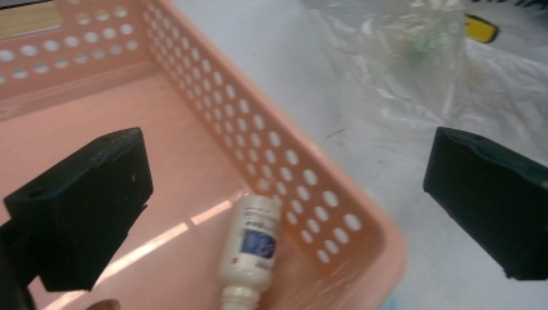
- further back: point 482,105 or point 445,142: Point 482,105
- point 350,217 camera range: 131 millimetres
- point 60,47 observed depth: 230 millimetres
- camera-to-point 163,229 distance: 186 millimetres
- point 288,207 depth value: 176 millimetres
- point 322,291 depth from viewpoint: 153 millimetres
